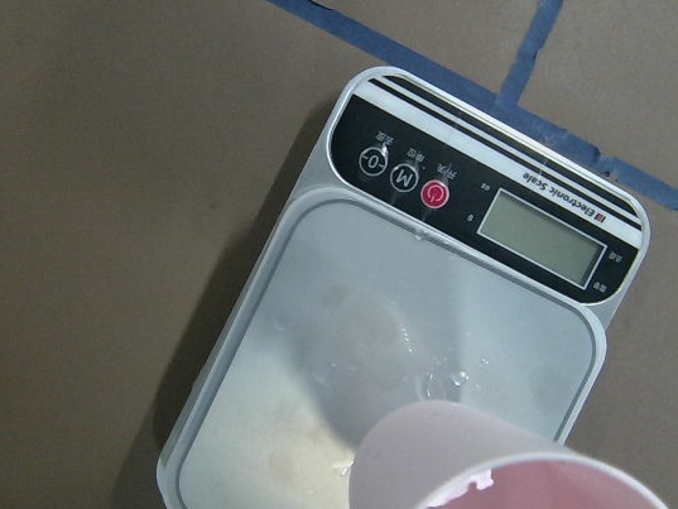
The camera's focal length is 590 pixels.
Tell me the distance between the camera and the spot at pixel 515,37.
26.2 centimetres

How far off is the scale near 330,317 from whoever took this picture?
23.1 centimetres

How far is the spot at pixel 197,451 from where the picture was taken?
22.9 centimetres

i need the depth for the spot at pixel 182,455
22.9 centimetres

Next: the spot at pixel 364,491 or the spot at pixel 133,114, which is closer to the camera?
The spot at pixel 364,491

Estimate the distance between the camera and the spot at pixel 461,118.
24.4 centimetres

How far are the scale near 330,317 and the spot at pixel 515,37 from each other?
14.9 centimetres

